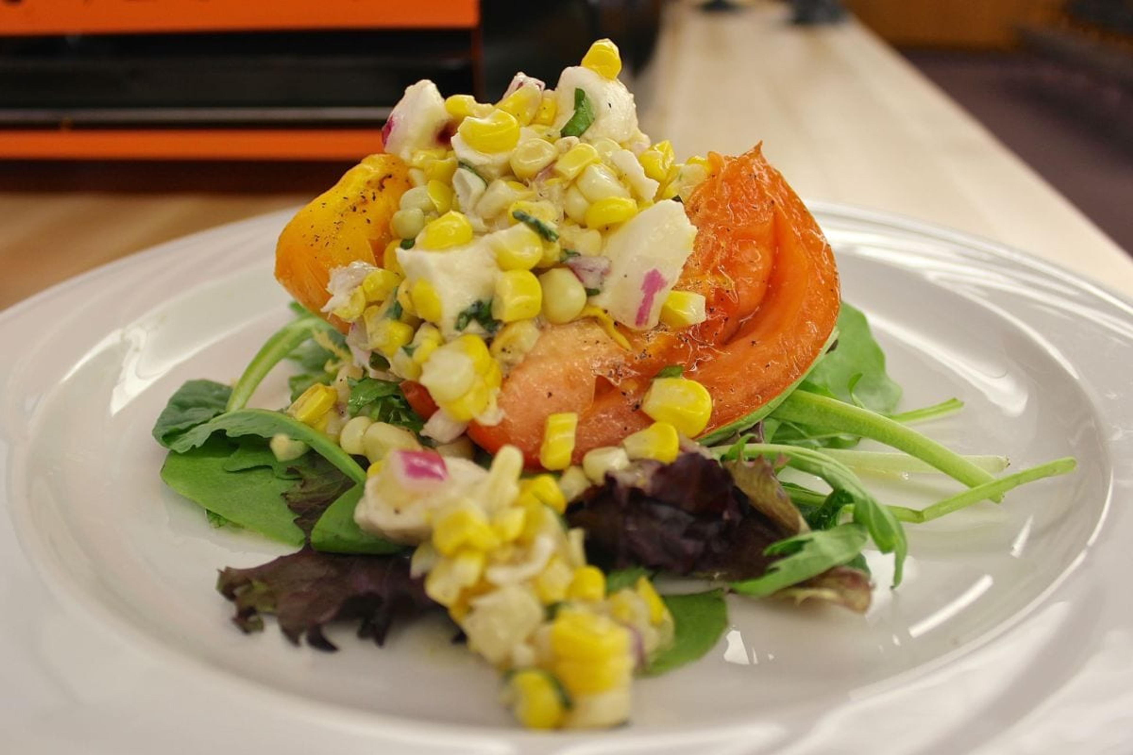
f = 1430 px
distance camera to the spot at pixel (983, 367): 33 cm
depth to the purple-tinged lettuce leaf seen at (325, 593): 25 cm
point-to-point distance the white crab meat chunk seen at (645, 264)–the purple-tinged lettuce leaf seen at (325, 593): 8 cm
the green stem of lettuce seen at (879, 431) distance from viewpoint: 29 cm
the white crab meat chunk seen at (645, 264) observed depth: 27 cm
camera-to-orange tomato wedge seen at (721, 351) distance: 29 cm
